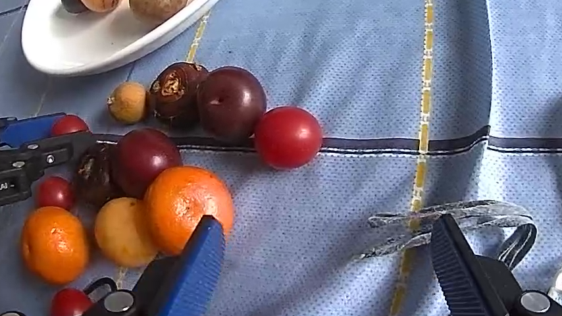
- Which half of the frame is the worse place to drop a tool that must not touch the white plate @ (58, 43), left or right?
= left
- Turn the image a quarter turn counterclockwise. Which of the orange @ (182, 194) or the red tomato @ (288, 135) would then be further left?
= the red tomato
- After rotating the image a quarter turn to the right, would the red tomato @ (288, 135) sit above or below the orange @ (182, 194)?
= below
